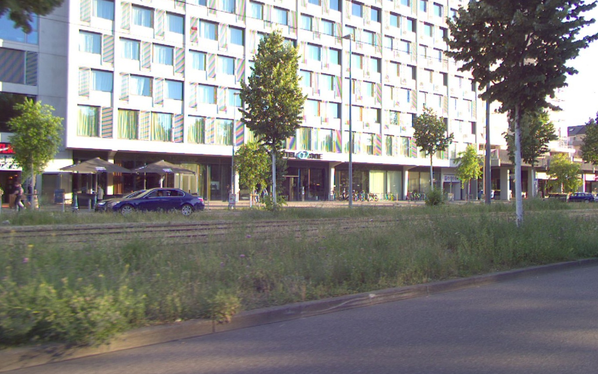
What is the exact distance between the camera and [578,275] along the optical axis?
7026mm

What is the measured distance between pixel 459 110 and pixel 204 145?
35.9 m

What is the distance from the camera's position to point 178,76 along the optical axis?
3726 centimetres

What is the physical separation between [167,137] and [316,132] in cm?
1554

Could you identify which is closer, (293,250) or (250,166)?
(293,250)

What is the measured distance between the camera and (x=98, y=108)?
112 feet

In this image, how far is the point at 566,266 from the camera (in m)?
7.65

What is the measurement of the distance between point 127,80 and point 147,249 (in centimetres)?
3150

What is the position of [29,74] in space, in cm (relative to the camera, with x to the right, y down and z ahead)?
(-2091, -836, 3330)

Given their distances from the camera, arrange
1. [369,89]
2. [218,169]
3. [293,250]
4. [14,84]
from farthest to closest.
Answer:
[218,169] > [369,89] > [14,84] > [293,250]

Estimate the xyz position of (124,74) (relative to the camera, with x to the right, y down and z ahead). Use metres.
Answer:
(-14.28, -8.87, 35.08)

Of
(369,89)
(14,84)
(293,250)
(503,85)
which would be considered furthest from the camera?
(369,89)

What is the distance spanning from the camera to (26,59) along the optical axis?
3320cm

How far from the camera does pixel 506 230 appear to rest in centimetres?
844

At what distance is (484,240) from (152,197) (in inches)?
674

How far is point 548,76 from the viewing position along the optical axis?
9.35 metres

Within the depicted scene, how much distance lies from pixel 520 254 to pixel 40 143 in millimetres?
26760

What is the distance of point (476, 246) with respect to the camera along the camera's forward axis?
7522mm

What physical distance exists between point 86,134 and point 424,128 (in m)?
25.3

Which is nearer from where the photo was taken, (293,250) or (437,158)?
(293,250)

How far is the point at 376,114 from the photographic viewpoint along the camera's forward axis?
5000cm

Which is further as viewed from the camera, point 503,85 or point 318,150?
point 318,150

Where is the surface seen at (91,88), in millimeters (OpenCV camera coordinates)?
(-16268, -7439, 33739)
